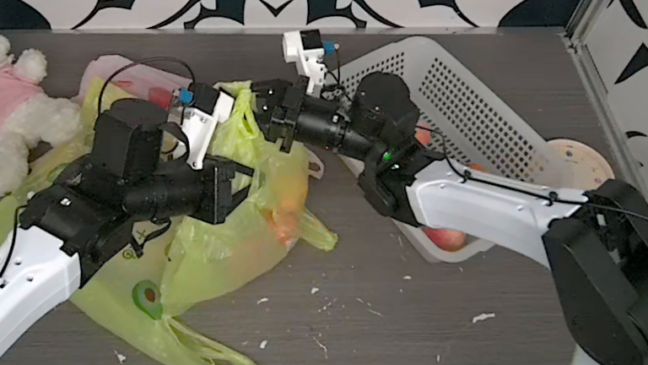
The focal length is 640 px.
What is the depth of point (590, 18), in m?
1.220
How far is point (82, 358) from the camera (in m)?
0.849
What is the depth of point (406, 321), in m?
0.889
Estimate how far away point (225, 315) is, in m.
0.890
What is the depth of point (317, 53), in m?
0.780
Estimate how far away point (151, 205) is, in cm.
64.0
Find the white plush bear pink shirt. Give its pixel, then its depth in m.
(3, 102), 1.004 m
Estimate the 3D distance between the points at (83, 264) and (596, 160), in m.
0.837
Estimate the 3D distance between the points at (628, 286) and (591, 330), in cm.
4.8
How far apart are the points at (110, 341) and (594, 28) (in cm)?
103.7
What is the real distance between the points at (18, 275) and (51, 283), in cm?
2.6
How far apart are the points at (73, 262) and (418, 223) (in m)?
0.360
